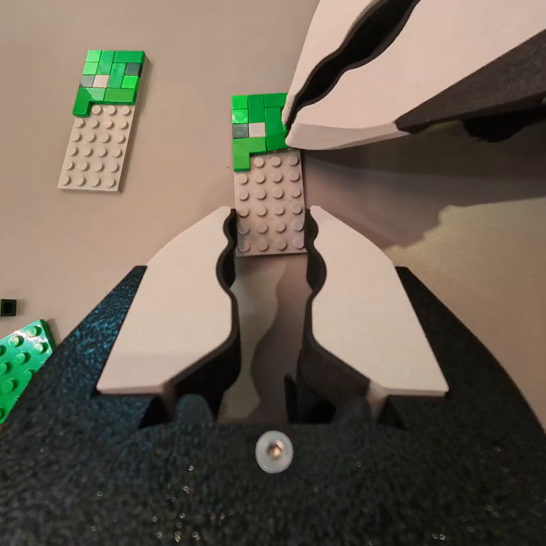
Tell me the distance from the viewpoint to pixel (299,465). I need it in cm. Leave out the unit.
5.3
Compute the depth of pixel (269,123) in camera coordinates. I need it in cm. Leave out the unit.
14.3
Depth estimate for pixel (160,100), please. I need it in cm. Leave out the unit.
15.8
What's the distance to pixel (497,385) from the camera position? I need it in cm. Leave out the unit.
6.7
